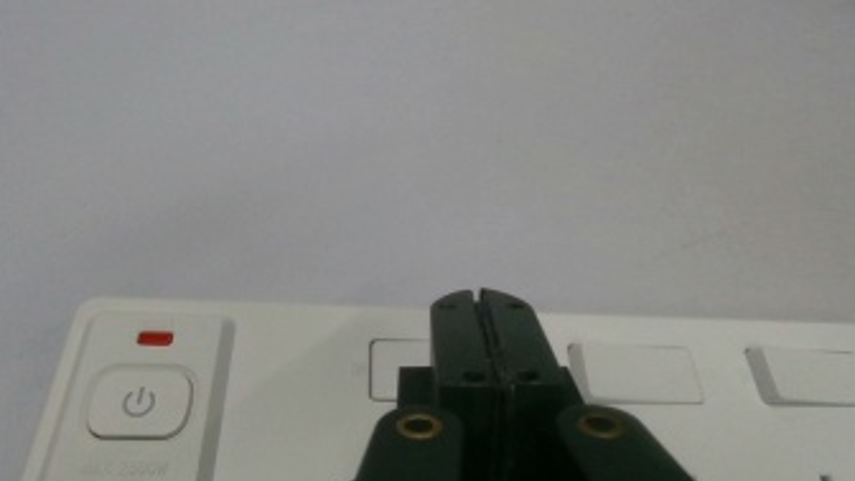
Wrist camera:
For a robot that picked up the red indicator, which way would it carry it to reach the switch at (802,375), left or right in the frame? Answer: right
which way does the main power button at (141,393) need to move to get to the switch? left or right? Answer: right
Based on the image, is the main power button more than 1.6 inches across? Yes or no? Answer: no
